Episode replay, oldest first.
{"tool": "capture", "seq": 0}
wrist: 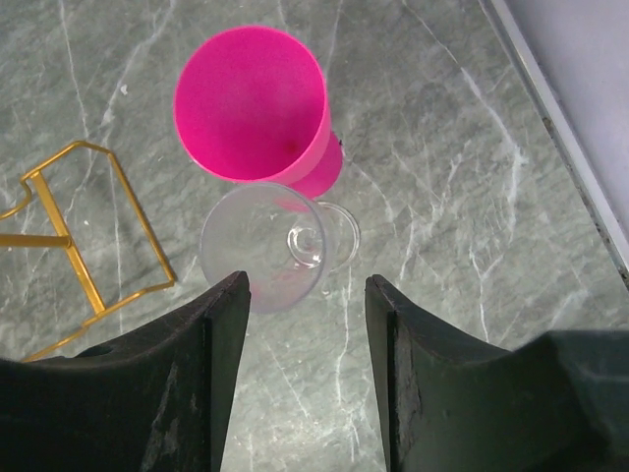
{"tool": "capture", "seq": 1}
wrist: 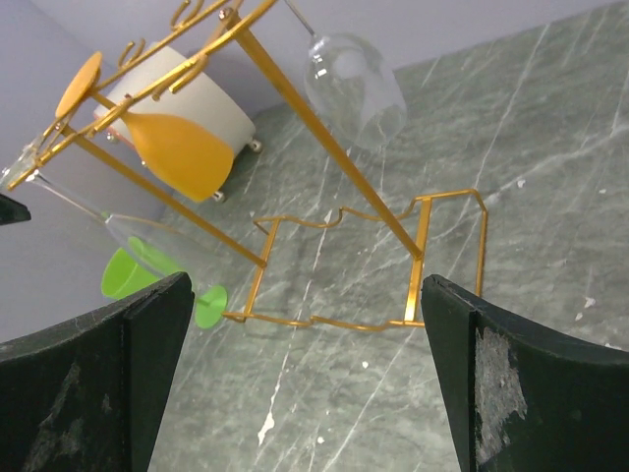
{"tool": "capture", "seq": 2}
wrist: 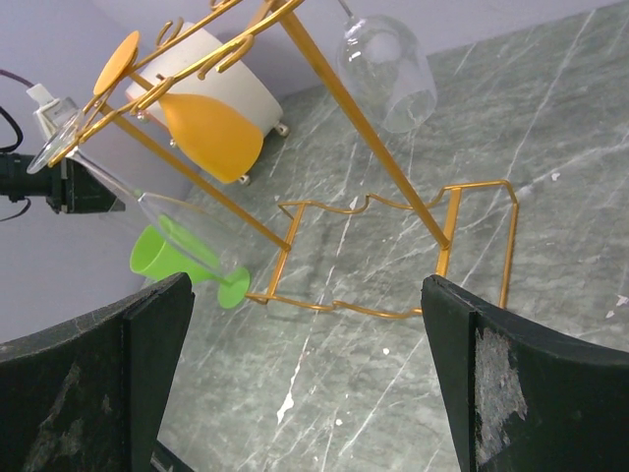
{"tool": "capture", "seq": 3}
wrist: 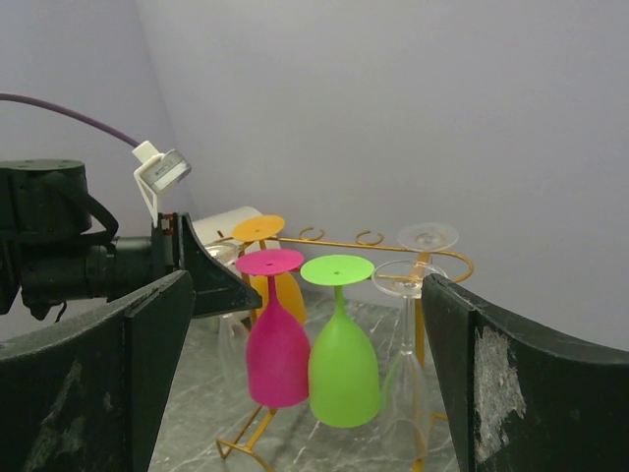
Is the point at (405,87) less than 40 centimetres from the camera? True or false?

false

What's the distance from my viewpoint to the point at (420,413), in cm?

~40.6 centimetres

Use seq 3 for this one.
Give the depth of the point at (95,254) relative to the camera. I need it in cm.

~33.8 centimetres

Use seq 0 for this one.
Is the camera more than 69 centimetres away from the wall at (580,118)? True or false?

false

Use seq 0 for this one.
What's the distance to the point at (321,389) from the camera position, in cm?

~36.5 centimetres

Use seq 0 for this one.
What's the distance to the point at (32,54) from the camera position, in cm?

~40.0 centimetres

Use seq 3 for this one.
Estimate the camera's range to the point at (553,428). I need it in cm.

~6.5 centimetres

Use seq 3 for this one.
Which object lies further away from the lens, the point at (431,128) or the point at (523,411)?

the point at (431,128)

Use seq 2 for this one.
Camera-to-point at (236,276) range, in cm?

~65.2 centimetres

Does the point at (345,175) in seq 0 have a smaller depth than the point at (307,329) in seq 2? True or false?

true

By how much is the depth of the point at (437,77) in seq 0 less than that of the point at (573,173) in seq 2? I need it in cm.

5.7 centimetres

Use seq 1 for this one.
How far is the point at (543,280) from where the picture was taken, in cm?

~36.9 centimetres

